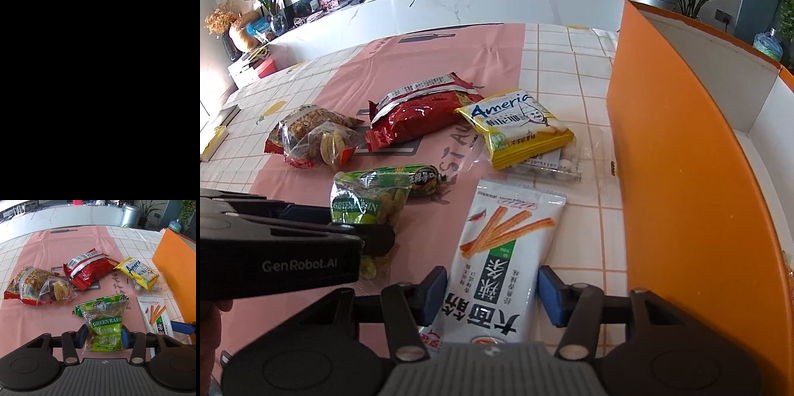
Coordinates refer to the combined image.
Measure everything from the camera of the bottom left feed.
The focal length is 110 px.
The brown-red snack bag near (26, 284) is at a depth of 0.147 metres.
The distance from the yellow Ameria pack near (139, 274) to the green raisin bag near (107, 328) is 0.124 metres.
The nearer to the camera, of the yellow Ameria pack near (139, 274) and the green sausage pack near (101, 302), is the green sausage pack.
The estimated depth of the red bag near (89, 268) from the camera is 0.206 metres.
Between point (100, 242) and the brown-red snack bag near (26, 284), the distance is 0.248 metres.
